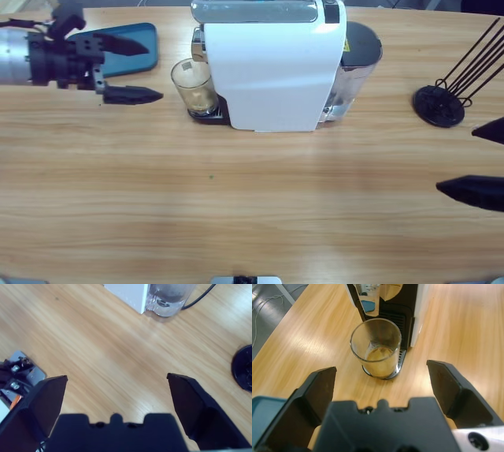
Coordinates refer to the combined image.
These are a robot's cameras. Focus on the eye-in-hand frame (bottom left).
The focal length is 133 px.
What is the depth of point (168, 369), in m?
0.312
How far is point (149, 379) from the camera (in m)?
0.315
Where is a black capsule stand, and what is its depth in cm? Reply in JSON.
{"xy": [248, 368], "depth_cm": 28.4}
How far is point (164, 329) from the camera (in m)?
0.319
